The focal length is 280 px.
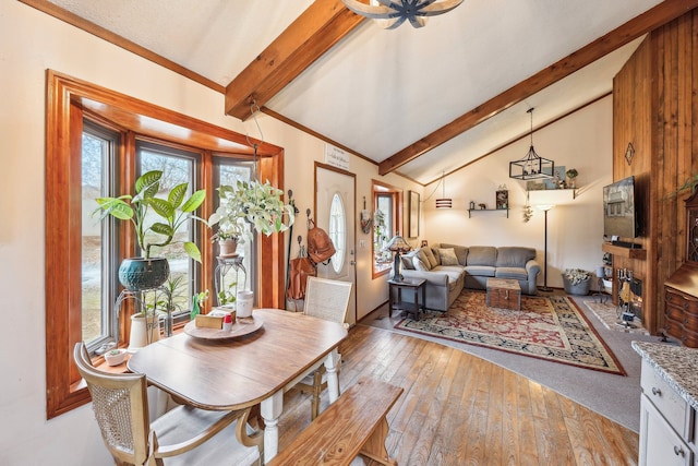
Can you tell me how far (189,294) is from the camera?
7.02 ft

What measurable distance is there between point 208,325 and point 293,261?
1.05 meters

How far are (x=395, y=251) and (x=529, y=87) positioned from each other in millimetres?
2649

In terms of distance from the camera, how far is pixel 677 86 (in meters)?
3.21

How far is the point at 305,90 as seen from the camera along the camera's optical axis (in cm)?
231

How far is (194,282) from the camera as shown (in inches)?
85.4

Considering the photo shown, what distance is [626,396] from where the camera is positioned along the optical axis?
2227 mm

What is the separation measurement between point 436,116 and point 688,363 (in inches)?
124

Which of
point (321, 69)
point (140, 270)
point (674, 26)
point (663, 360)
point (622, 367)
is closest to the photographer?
point (663, 360)

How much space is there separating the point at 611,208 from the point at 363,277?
3993 mm

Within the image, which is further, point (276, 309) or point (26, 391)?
point (276, 309)

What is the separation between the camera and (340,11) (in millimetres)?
1593

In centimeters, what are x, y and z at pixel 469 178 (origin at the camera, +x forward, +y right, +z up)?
(669, 288, 130)

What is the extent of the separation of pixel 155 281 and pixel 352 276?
255 cm

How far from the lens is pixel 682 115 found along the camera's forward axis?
3.18 metres

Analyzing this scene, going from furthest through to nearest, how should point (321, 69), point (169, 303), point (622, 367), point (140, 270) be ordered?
point (622, 367) → point (321, 69) → point (169, 303) → point (140, 270)

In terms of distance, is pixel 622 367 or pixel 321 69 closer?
pixel 321 69

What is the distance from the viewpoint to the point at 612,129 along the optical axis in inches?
205

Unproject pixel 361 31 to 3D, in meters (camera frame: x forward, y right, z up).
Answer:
(1.97, 0.09, 1.42)

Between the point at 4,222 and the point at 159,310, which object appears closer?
the point at 4,222

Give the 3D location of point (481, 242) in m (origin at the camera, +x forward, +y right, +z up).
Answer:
(6.62, 3.14, -0.23)

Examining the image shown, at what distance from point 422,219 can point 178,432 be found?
21.2ft

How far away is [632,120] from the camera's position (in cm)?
407
